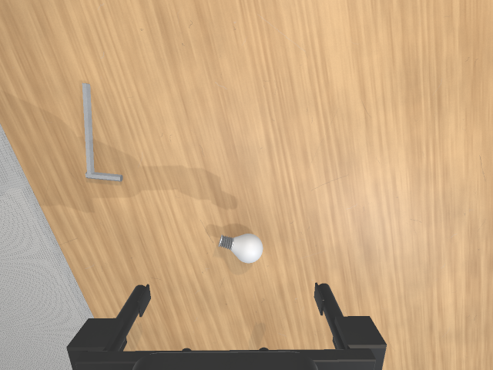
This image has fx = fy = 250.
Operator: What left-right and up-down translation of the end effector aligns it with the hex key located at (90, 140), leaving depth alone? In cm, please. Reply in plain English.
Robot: The sideways and vertical offset from the gripper's axis to the hex key located at (90, 140) is 12.3 cm left and 9.0 cm up.
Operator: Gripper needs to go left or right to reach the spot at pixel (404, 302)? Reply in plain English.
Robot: To grasp the spot at pixel (404, 302), the jaws have to slide right.
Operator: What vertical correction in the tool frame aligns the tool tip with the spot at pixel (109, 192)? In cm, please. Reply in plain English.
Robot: The end-effector-frame vertical offset from the gripper line to the spot at pixel (109, 192) comes out to 4.2 cm up.
